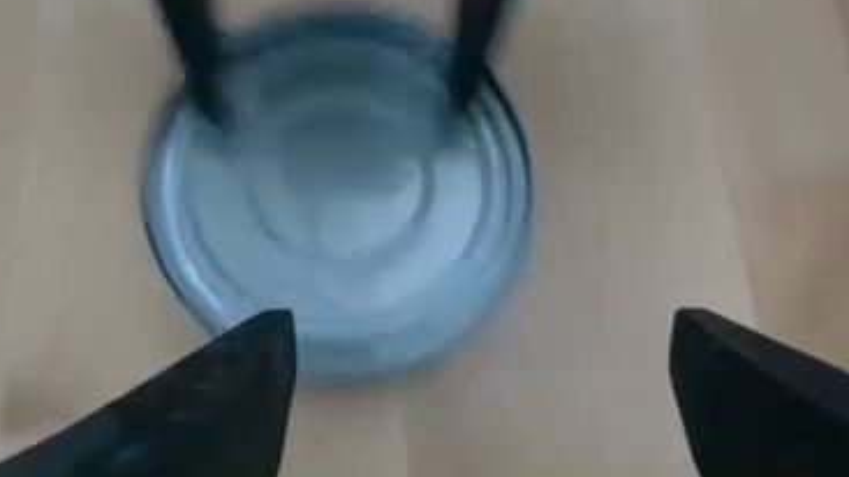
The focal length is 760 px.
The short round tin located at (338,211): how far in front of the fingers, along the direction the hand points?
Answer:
8.1 centimeters
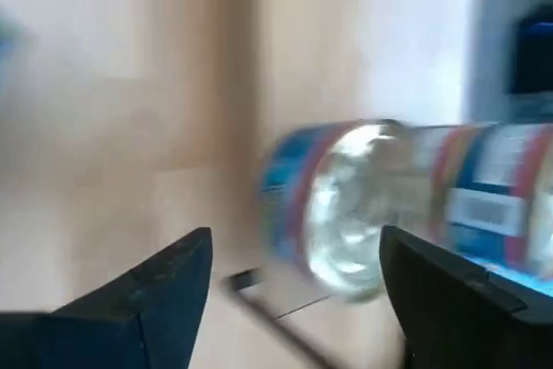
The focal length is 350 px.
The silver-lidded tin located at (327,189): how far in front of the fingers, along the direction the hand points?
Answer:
5.8 centimeters
